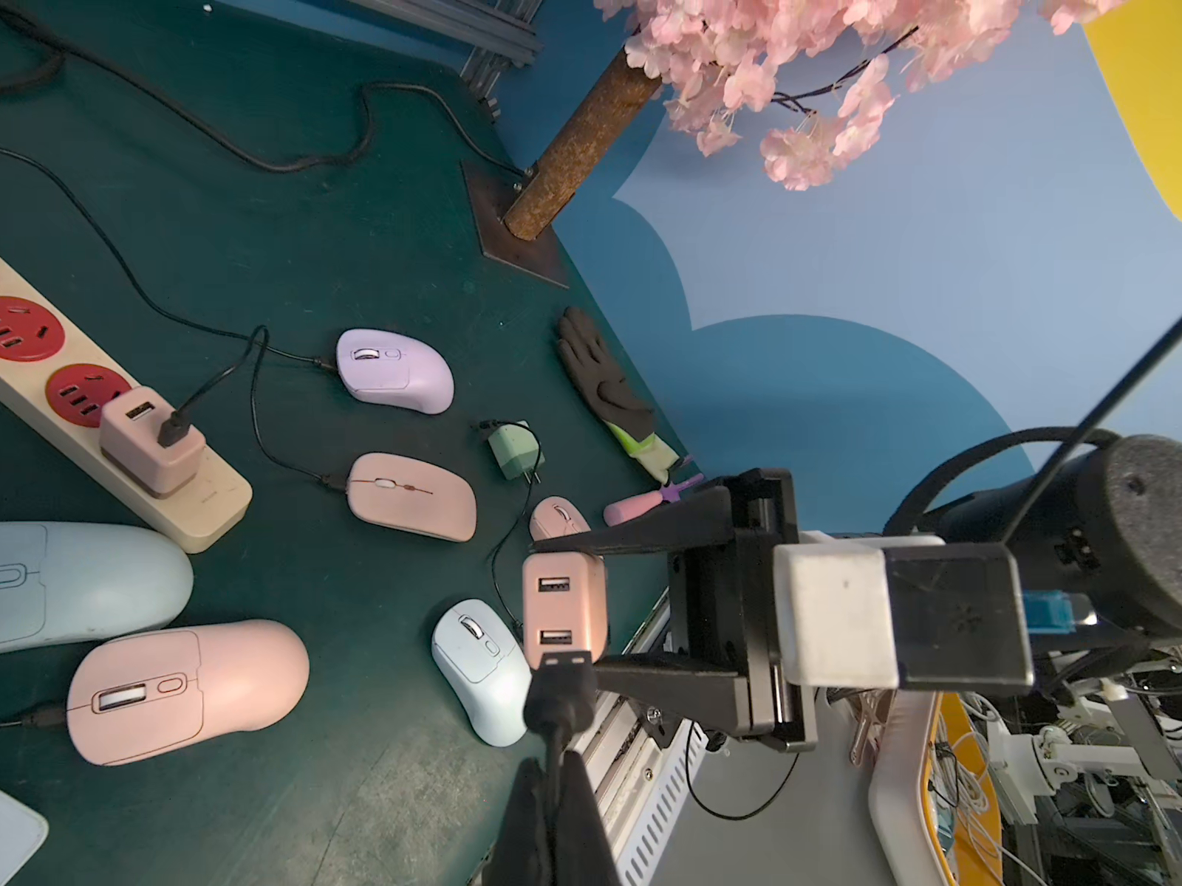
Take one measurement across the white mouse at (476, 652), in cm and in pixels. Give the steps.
Actual size ≈ 10.3 cm
Opposite edges: (451, 608), (522, 734)
Size in the image = √((522 − 451)² + (734 − 608)²) = 145 px
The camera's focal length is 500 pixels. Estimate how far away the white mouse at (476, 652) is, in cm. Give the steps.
Depth = focal length × actual size / size in the image = 500 × 10.3 / 145 = 35.5 cm
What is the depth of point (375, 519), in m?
0.37
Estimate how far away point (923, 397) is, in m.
0.60
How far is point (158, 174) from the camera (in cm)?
36.7
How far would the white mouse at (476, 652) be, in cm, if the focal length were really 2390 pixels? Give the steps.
Depth = focal length × actual size / size in the image = 2390 × 10.3 / 145 = 169.8 cm
